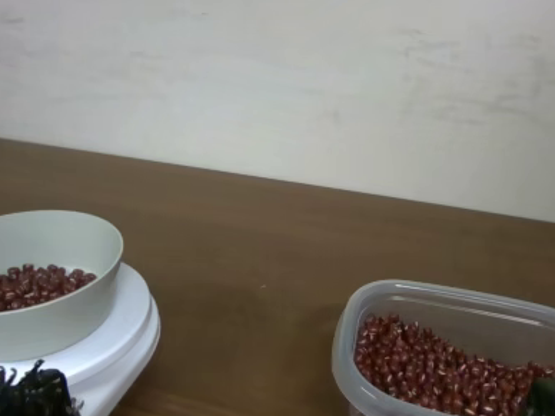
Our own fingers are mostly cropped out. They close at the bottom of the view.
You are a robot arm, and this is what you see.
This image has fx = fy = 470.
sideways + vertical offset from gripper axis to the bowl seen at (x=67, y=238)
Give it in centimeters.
17.3 cm left, 7.7 cm down

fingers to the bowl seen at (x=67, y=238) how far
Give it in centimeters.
roughly 30.1 cm

